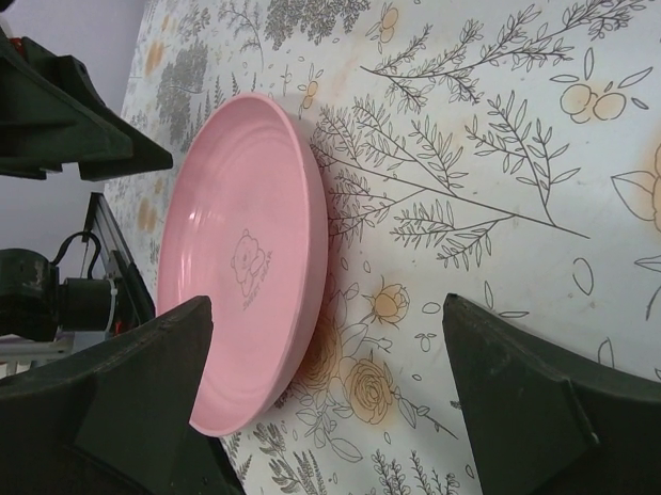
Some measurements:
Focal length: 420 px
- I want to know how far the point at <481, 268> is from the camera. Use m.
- Looks like 0.146 m.
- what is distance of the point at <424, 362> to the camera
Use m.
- 0.159 m from the camera.
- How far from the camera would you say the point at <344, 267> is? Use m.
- It's roughly 0.201 m from the lens.
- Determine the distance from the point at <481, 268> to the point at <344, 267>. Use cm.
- roughly 7.2 cm
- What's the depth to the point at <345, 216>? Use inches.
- It's about 8.1 in away.
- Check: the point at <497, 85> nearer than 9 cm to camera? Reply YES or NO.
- NO
